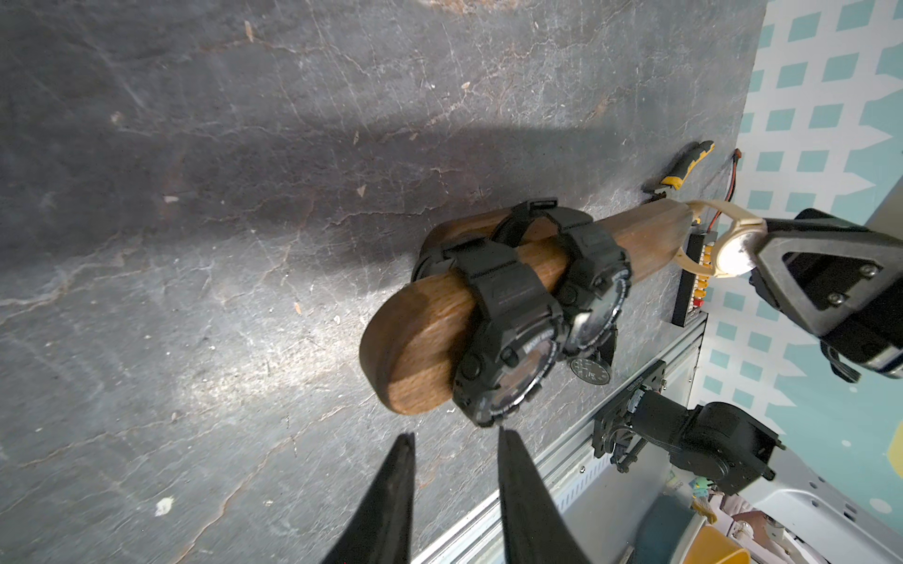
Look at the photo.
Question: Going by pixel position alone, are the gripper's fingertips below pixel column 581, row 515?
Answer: No

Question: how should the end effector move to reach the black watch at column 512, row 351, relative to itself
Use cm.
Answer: right: 1.9 / up: 1.9 / forward: 2.1

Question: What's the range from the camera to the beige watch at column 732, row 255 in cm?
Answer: 21.2

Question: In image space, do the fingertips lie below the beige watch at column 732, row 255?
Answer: Yes

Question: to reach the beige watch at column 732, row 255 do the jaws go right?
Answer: Yes

